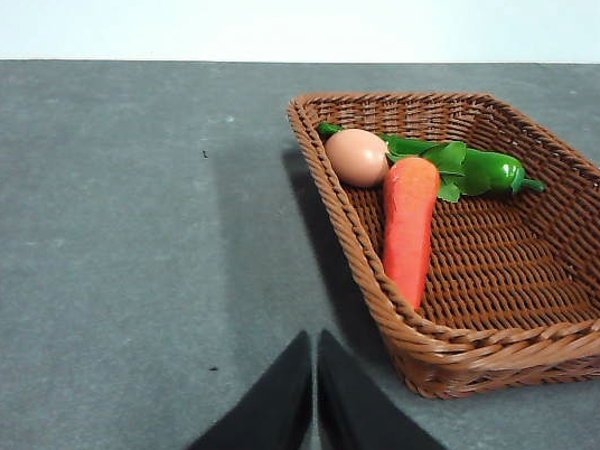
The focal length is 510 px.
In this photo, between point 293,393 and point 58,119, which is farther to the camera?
point 58,119

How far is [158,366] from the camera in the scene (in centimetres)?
26.6

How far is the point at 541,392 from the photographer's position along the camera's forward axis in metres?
0.26

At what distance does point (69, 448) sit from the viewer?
227 millimetres

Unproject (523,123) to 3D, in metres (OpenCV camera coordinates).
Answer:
(0.183, -0.083, 0.412)

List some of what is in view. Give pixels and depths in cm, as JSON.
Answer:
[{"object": "pinkish round fruit", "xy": [357, 157], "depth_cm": 39.1}, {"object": "carrot", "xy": [408, 234], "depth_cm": 30.4}]

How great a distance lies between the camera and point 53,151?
459 millimetres

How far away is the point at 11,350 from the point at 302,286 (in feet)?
0.53

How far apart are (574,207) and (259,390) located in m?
0.32

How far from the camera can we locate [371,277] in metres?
0.23

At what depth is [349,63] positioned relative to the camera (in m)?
0.74

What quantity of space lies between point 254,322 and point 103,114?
13.49 inches

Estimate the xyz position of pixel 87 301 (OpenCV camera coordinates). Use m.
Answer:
(-0.124, 0.045, 0.303)

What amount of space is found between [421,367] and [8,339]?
0.705 ft

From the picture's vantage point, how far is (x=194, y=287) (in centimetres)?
31.8

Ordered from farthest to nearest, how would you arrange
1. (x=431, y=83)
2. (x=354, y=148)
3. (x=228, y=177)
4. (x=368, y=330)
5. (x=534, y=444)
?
1. (x=431, y=83)
2. (x=228, y=177)
3. (x=354, y=148)
4. (x=368, y=330)
5. (x=534, y=444)

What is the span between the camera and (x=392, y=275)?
280 mm

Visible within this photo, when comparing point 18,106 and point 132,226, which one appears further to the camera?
point 18,106
